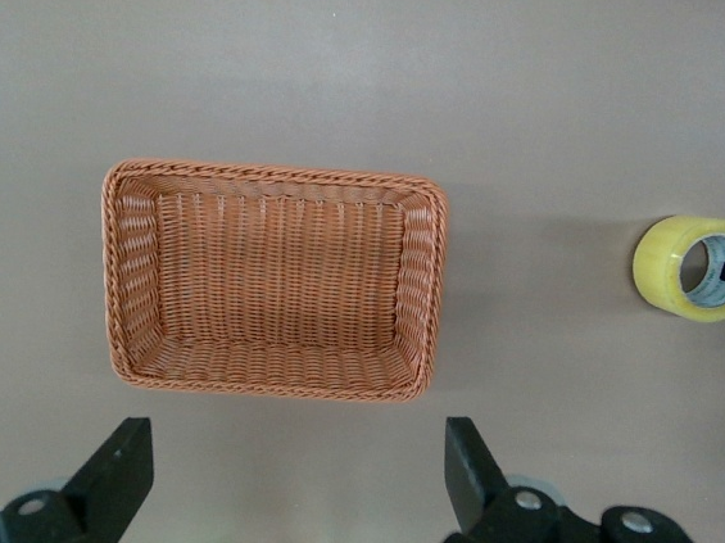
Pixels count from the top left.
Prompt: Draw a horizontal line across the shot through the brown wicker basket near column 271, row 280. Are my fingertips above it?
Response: no

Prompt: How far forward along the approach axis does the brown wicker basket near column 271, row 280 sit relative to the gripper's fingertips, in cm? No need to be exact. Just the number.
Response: 40

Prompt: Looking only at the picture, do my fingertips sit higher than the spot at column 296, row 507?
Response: yes

